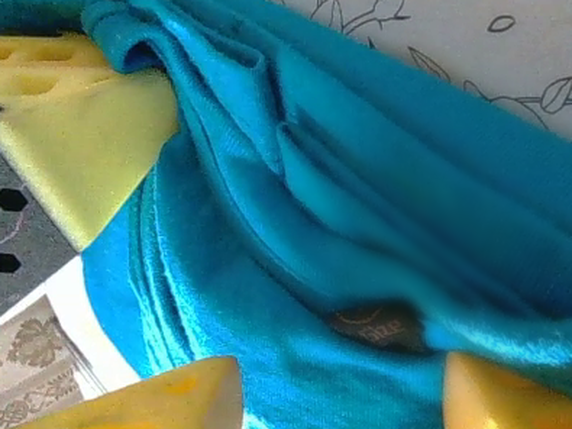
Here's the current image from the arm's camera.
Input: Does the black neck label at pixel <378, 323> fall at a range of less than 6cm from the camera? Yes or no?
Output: no
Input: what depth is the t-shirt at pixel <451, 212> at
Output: 8.1cm
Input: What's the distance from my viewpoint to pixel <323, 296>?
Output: 10.3cm
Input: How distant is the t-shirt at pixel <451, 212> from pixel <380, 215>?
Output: 1.3cm
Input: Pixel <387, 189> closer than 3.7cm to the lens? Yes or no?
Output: no
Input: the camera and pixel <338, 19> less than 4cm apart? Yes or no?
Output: no
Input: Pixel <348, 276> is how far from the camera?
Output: 9.6cm
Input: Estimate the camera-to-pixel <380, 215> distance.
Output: 9.0cm
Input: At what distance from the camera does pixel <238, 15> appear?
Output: 10.6cm
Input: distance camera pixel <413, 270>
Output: 8.8cm
